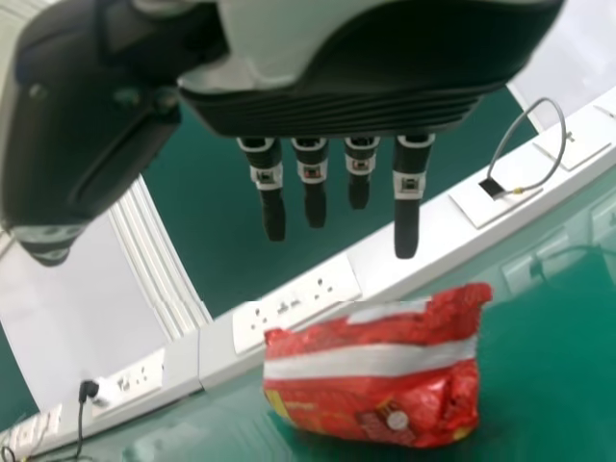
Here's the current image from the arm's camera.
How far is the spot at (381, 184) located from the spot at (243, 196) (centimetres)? 23.3
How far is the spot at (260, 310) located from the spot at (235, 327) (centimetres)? 5.2
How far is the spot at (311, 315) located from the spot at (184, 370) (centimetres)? 25.3
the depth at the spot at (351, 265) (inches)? 20.8
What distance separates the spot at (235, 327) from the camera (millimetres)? 567
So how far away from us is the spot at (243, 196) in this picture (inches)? 23.9
